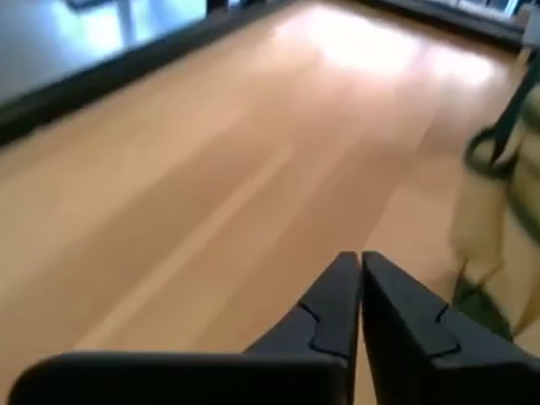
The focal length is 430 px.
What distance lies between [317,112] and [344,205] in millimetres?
120

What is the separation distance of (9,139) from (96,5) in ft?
8.92

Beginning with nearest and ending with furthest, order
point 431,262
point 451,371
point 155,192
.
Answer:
point 451,371, point 431,262, point 155,192

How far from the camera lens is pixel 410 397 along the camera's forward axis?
0.06 meters

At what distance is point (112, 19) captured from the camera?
8.333ft

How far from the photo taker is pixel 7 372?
7.85 inches

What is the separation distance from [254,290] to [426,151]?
0.674 feet

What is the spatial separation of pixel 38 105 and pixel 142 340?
208 mm

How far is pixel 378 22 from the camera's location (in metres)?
0.56

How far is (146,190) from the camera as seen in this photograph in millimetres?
290

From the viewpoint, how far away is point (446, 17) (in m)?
0.56

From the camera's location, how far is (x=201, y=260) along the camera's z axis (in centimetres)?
25.1

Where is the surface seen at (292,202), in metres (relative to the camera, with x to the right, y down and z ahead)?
(0.017, 0.000, 0.293)

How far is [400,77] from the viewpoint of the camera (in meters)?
0.45

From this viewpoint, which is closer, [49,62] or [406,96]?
[406,96]

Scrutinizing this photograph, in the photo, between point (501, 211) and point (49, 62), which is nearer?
point (501, 211)

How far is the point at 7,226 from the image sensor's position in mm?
259

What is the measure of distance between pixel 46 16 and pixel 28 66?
23.18 inches

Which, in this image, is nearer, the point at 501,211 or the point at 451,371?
the point at 451,371

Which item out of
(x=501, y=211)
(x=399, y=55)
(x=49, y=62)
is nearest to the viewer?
(x=501, y=211)

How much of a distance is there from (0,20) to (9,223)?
262.4 cm

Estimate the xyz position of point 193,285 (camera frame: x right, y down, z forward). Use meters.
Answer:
(-0.041, 0.045, 0.239)

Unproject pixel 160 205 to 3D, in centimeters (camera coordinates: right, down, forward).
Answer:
(-6.9, 0.2, 28.0)
